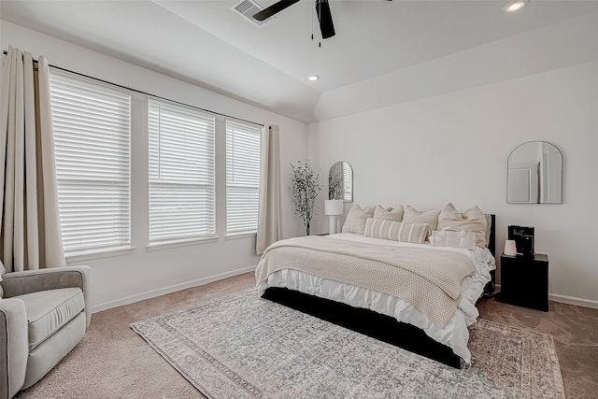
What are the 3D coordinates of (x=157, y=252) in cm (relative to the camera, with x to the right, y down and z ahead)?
(-174, 65, 347)

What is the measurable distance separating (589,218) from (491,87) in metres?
1.92

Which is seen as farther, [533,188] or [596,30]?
[533,188]

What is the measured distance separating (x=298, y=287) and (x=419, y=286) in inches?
49.6

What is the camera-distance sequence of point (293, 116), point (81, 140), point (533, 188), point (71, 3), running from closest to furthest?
1. point (71, 3)
2. point (81, 140)
3. point (533, 188)
4. point (293, 116)

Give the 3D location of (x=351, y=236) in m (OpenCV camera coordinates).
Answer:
(0.76, 0.54, 4.07)

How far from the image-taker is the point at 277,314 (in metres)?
2.90

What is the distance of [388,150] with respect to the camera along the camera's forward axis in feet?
15.5

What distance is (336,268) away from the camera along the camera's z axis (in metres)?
2.62

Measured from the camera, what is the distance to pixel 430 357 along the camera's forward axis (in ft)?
6.86

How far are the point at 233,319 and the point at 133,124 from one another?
2437 millimetres

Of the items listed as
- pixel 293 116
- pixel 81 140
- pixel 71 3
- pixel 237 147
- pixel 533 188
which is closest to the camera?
pixel 71 3

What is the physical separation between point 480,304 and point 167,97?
447 cm

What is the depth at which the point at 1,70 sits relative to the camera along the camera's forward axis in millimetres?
2338

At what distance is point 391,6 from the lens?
262 cm

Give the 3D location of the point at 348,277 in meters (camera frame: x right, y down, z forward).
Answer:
(0.45, 0.69, 2.52)

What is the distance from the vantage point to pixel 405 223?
3.79 m

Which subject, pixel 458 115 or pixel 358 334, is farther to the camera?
pixel 458 115

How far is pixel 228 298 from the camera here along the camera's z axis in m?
3.37

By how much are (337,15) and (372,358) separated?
305 centimetres

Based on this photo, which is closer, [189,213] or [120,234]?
[120,234]

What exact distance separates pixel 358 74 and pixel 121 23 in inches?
115

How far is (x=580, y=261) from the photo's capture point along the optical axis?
3.20 m
